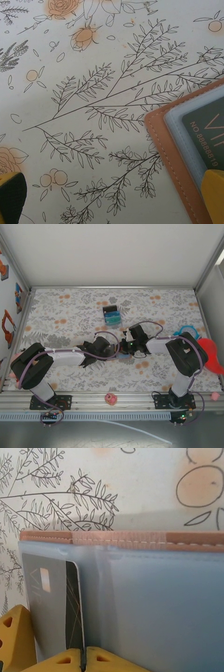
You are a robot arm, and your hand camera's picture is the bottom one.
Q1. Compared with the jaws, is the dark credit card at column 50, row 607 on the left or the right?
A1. left

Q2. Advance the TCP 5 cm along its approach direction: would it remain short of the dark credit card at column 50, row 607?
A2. no

